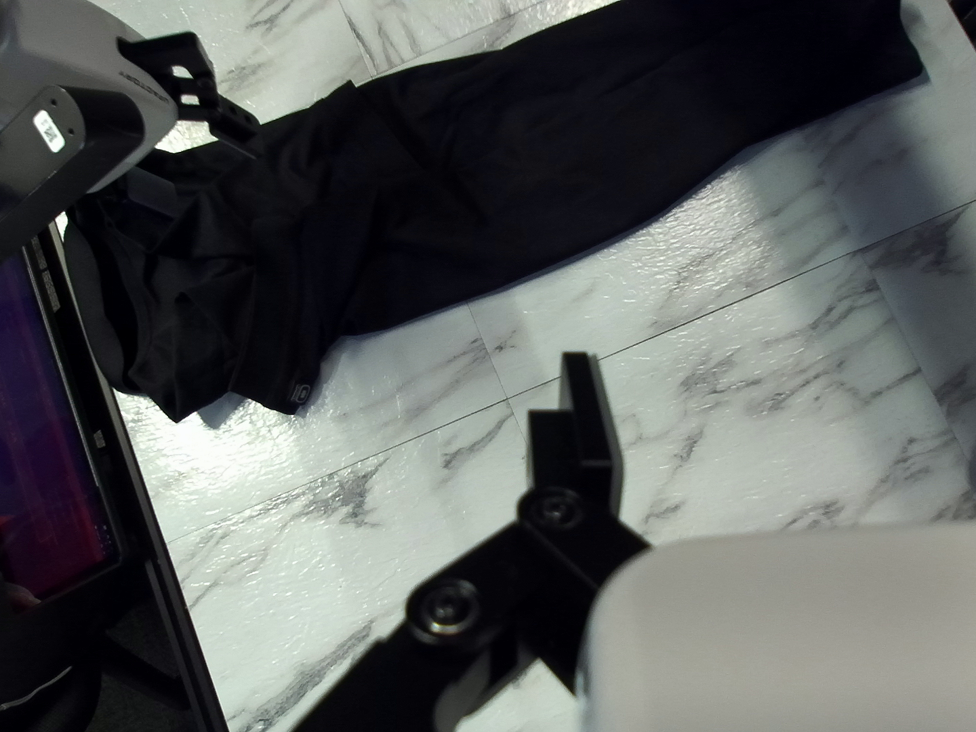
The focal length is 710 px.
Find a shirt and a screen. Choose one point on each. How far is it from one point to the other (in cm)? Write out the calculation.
Shirt: at (514, 175), depth ~ 58.8 cm
Screen: at (26, 419), depth ~ 63.0 cm
Offset across the image ~ 47.6 cm
Depth offset = 63.0 - 58.8 = 4.2 cm
Straight-line distance = sqrt(offset across the image**2 + depth offset**2) = sqrt(47.6**2 + 4.2**2) = 47.8 cm
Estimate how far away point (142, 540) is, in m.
0.596
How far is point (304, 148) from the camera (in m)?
0.600
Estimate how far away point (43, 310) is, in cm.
61.6
